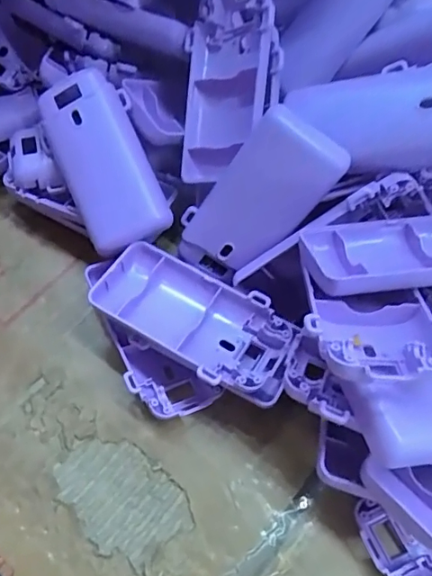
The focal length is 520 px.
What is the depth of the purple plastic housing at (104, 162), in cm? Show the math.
Edge pixels: (66, 76), (139, 241)
Real span ≈ 9.4 cm
Span in pixels = √((139 − 66)² + (241 − 76)²) = 180 px
Distance = focal length × real span ÷ span in pixels = 520 × 9.4 ÷ 180 = 27.2 cm
